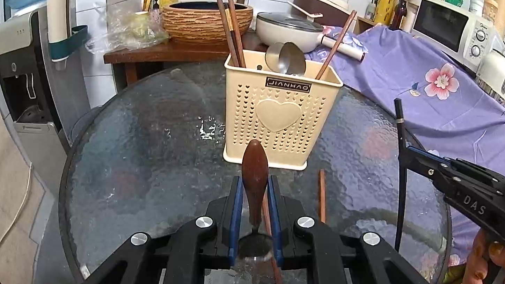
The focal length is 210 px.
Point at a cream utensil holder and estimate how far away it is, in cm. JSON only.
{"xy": [283, 111], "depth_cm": 26.5}
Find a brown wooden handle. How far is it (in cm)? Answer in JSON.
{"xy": [255, 163], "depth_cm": 11.5}
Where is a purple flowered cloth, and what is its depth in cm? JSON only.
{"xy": [418, 74], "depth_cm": 70.4}
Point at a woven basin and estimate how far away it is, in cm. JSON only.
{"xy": [191, 21], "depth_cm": 66.7}
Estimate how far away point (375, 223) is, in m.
0.261
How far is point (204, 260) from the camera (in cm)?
6.5
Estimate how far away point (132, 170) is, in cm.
28.4
